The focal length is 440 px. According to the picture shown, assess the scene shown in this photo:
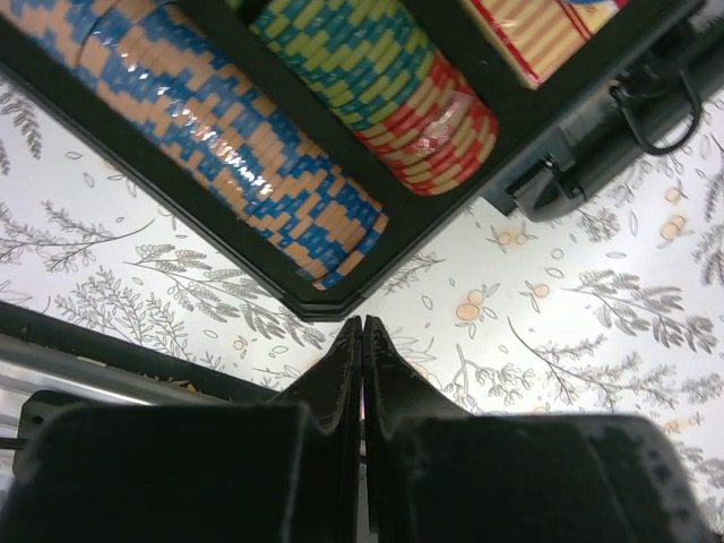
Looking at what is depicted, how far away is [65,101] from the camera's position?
146mm

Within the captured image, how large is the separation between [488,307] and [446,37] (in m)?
0.149

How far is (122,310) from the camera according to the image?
239 millimetres

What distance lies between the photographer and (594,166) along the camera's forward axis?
0.196 m

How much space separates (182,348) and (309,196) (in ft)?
0.490

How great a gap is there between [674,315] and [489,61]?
0.666 feet

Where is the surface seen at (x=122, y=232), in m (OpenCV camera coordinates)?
(-0.123, -0.020, 0.220)

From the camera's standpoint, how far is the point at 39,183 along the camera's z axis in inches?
8.19

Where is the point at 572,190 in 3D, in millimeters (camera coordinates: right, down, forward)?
(93, -37, 200)

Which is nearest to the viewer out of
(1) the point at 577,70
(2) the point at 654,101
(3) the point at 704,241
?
(1) the point at 577,70

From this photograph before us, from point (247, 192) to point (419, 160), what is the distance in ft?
0.191

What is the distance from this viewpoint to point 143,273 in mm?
230

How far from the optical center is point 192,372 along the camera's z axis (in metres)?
0.263

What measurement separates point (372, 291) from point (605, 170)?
119 millimetres

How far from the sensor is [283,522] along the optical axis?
0.104ft

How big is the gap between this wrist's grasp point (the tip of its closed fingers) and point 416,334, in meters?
0.111

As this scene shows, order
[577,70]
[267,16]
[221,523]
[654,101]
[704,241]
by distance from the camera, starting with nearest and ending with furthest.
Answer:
1. [221,523]
2. [267,16]
3. [577,70]
4. [654,101]
5. [704,241]

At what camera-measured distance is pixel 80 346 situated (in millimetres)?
259

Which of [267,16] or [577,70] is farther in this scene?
[577,70]

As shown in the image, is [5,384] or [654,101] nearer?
[654,101]

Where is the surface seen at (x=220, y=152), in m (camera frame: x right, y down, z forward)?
(-0.047, -0.038, 0.140)

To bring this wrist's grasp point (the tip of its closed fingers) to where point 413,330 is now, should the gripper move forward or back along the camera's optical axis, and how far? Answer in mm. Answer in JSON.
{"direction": "forward", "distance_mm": 105}

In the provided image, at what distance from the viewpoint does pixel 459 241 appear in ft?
0.761

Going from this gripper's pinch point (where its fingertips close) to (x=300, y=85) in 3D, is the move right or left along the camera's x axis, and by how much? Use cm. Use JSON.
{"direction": "left", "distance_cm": 2.1}

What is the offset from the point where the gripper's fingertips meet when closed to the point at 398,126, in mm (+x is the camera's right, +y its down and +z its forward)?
(12, -66, -8)

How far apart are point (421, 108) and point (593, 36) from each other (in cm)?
6.4

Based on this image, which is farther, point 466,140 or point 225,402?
point 225,402
